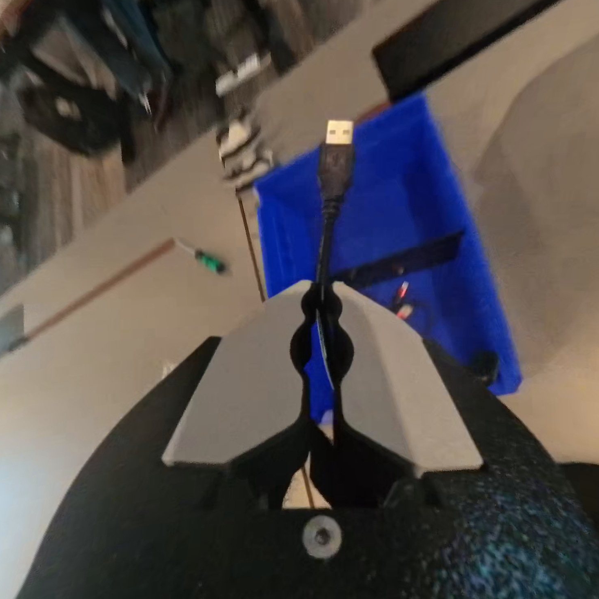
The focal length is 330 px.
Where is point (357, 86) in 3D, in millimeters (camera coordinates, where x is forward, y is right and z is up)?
(487, 88, 311)

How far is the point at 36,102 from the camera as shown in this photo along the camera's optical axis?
193.9cm

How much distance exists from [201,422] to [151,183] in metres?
0.730

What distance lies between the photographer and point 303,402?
2.98 inches

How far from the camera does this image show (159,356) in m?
0.590

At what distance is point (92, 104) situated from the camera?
77.58 inches

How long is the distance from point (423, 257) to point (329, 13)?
1.664 m

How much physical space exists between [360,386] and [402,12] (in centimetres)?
59.3

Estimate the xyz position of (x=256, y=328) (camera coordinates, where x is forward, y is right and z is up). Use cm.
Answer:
(10.1, -1.2, -0.9)

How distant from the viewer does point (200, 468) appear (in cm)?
6.3

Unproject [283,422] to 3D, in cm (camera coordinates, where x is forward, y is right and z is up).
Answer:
(7.1, -0.3, -2.7)

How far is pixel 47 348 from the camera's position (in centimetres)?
77.9

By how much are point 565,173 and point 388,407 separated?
1.314ft

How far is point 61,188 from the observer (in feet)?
8.030

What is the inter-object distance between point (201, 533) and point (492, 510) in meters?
0.048

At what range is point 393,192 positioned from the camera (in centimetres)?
42.5

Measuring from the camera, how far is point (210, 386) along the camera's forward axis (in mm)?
81
